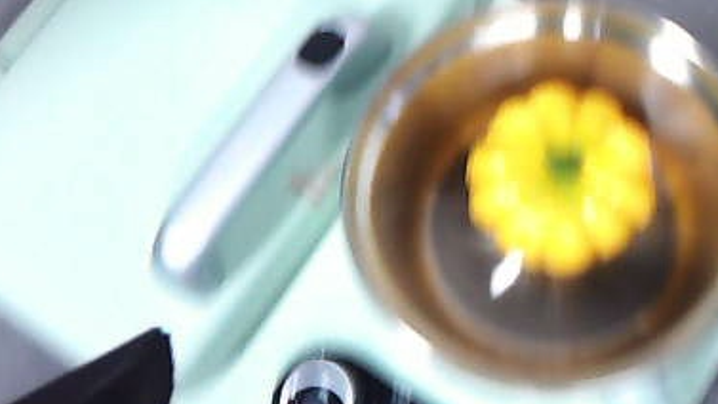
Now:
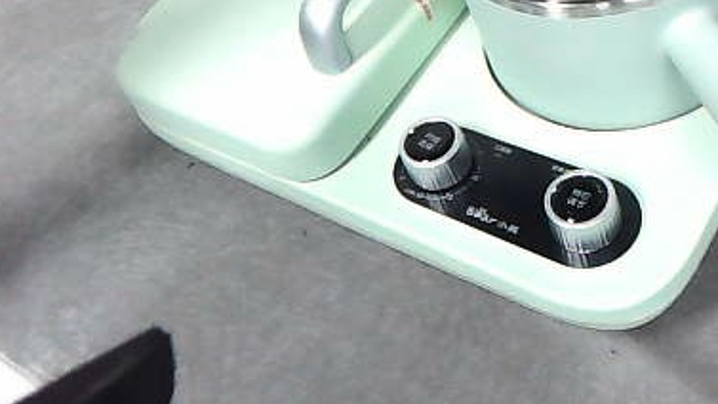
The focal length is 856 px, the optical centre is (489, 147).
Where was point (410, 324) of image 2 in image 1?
out of view
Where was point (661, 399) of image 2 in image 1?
out of view
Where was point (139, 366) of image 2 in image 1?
on the gripper
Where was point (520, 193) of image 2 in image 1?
out of view
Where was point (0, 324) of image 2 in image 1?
out of view
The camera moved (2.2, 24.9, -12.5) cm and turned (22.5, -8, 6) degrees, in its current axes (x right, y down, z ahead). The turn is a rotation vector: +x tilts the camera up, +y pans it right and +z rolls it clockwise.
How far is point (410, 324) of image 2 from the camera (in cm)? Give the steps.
Same point in image 1: out of view, so can't triangulate
Depth ≈ 45.1 cm
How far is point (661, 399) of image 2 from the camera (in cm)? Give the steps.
Same point in image 1: out of view, so can't triangulate
Depth ≈ 39.6 cm
